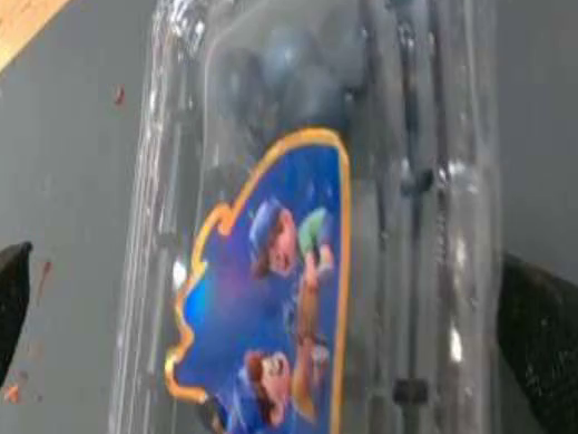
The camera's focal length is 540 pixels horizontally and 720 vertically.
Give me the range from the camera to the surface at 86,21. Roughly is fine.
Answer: 30 cm
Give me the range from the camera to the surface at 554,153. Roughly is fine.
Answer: 14 cm
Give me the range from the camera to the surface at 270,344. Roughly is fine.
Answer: 13 cm
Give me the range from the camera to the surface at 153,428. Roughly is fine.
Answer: 19 cm
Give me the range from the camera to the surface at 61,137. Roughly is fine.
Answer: 28 cm
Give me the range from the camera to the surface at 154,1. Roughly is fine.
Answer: 26 cm
